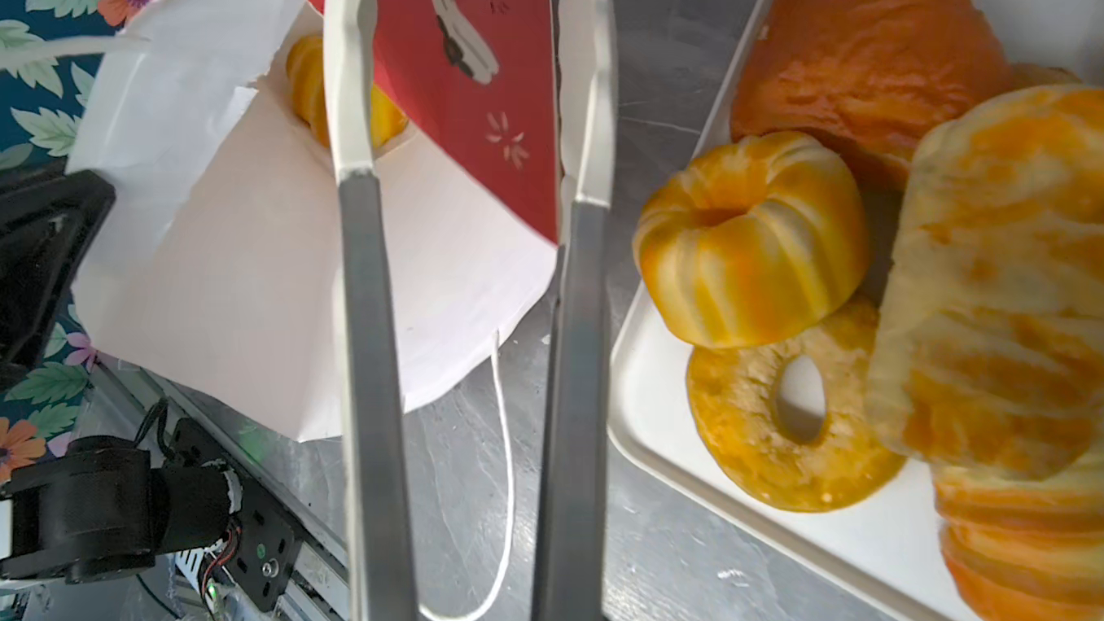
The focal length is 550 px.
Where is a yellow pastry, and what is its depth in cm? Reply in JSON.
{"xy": [751, 236], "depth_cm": 20.4}
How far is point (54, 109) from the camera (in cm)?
56.5
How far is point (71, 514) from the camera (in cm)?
35.4
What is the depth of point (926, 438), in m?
0.18
